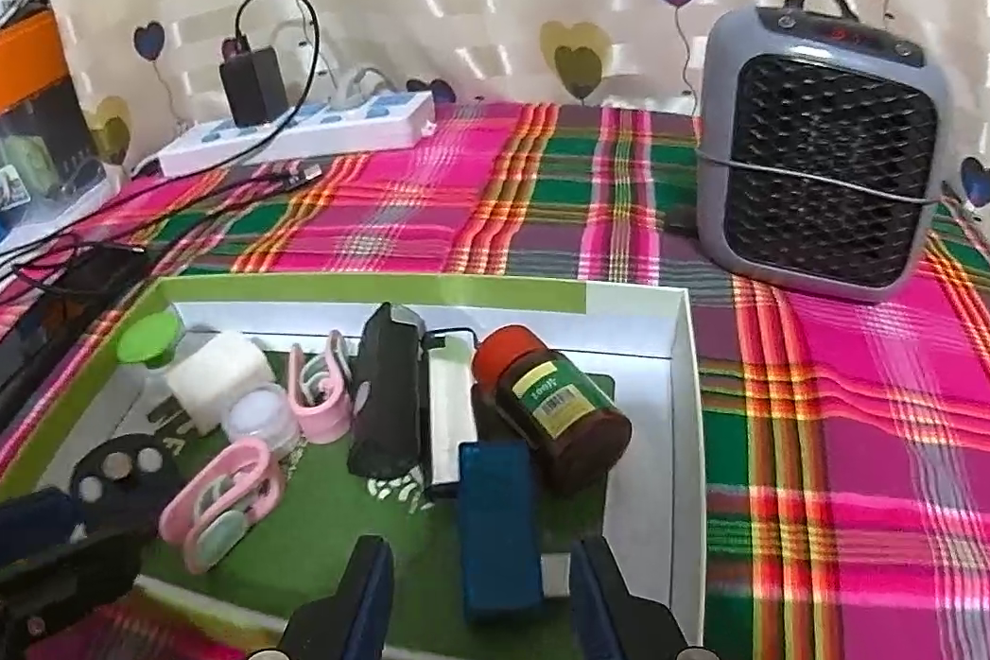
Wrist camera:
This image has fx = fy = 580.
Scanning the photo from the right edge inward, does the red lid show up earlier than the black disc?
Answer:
yes
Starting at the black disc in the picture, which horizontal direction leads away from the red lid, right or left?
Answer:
left
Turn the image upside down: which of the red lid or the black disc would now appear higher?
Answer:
the black disc
